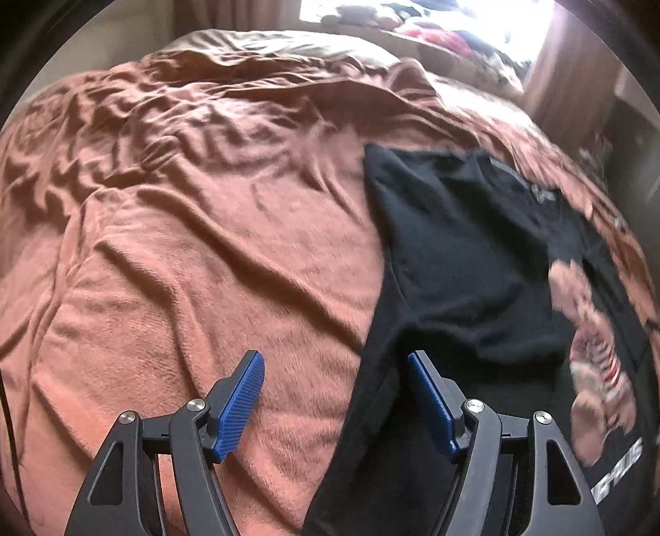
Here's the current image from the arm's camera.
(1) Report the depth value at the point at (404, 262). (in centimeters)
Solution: roughly 16.3 centimeters
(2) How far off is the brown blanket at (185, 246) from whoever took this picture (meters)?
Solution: roughly 0.160 meters
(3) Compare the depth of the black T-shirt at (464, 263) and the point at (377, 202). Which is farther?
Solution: the point at (377, 202)
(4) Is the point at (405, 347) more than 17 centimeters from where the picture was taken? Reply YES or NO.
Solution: NO
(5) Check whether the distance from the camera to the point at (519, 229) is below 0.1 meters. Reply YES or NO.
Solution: NO
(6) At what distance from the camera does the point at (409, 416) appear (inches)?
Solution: roughly 4.2 inches
